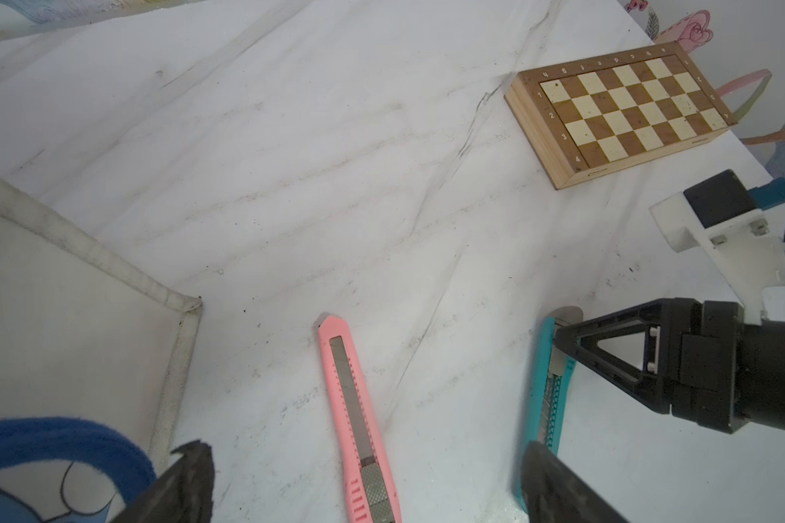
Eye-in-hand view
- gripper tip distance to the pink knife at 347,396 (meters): 0.153
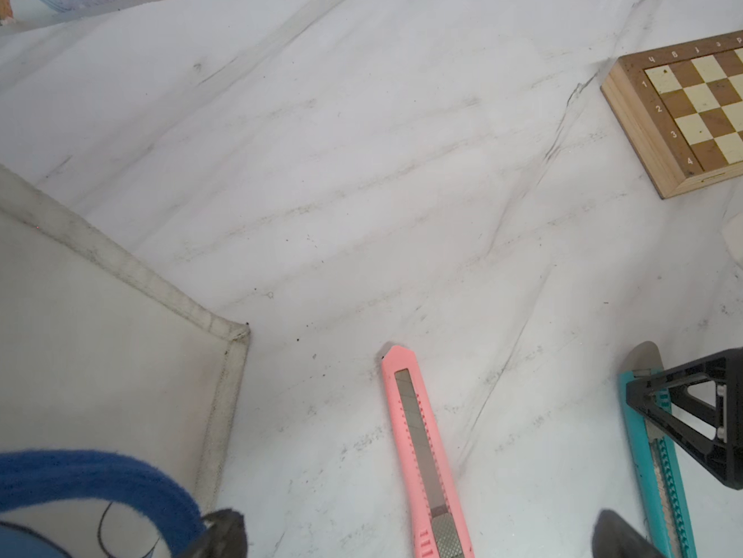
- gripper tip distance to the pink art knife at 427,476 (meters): 0.144
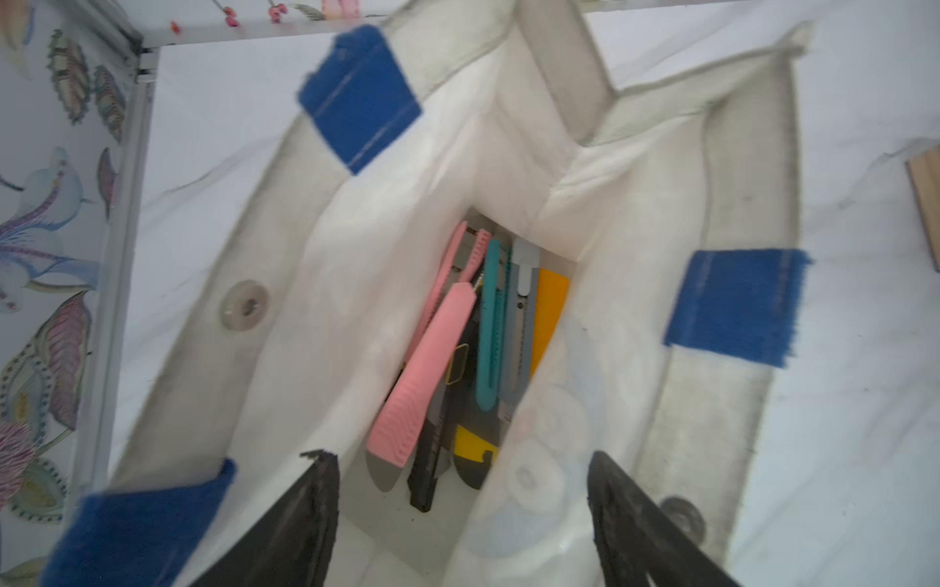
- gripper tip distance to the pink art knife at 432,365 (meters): 0.183
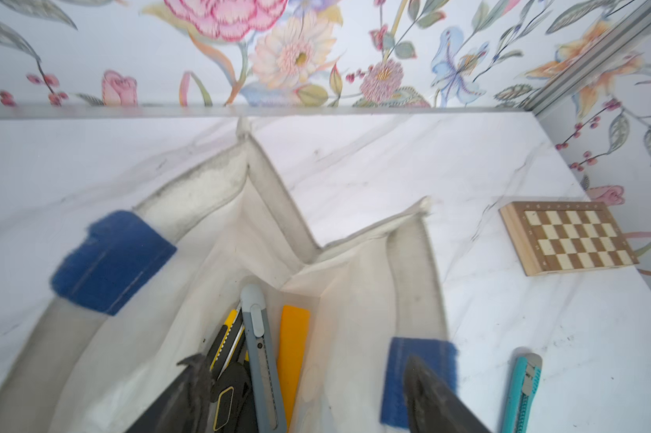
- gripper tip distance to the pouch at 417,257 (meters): 0.086
